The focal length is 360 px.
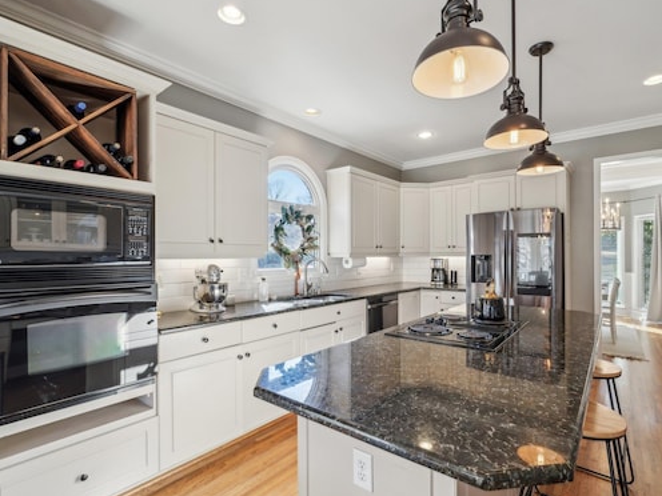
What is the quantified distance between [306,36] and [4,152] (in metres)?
1.72

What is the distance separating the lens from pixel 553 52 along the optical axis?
2.42 metres

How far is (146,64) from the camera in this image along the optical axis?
8.98 ft

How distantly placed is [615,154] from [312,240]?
11.3 ft

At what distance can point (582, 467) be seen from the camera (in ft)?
7.05

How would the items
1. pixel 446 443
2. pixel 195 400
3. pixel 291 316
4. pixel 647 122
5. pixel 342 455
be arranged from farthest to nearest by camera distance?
1. pixel 647 122
2. pixel 291 316
3. pixel 195 400
4. pixel 342 455
5. pixel 446 443

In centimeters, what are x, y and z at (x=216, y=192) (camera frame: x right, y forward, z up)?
(-85, 285, 42)

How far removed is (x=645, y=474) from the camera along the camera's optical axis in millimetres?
2044

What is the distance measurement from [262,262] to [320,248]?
0.83m

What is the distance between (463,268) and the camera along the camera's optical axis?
504 centimetres

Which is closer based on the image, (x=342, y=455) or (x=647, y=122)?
(x=342, y=455)

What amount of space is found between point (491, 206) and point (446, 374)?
3514 millimetres

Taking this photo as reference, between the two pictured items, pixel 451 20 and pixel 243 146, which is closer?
pixel 451 20

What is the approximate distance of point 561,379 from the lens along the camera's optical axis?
1161mm

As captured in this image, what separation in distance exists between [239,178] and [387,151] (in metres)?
2.56

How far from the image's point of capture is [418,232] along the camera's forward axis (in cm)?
494

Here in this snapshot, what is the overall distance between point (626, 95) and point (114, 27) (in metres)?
4.02

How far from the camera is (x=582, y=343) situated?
1609mm

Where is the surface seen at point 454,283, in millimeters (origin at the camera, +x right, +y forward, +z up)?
(1798, 5069, -512)

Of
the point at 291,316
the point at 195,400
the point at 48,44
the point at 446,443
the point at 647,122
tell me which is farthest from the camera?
the point at 647,122

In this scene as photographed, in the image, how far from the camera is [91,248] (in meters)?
1.98

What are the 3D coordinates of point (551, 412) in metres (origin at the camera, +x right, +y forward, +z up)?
(0.60, 0.92, -0.45)

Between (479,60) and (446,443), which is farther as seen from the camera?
(479,60)
